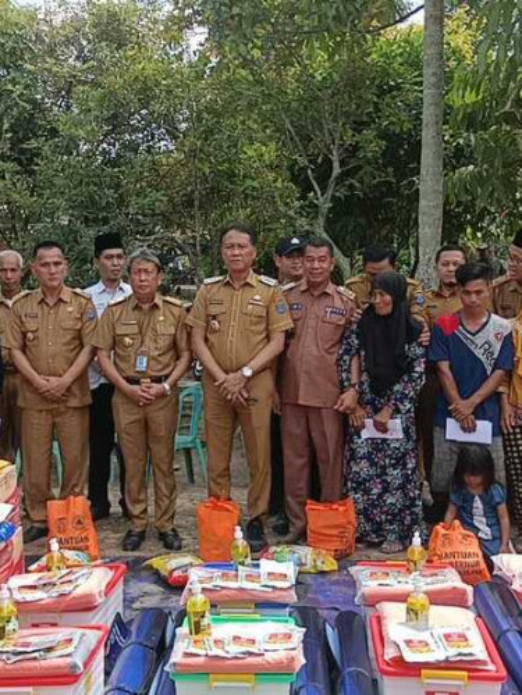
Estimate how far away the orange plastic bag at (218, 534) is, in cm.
421.9
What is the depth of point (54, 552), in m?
3.26
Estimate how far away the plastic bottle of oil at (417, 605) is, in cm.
259.2
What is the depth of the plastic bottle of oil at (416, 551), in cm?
315.0
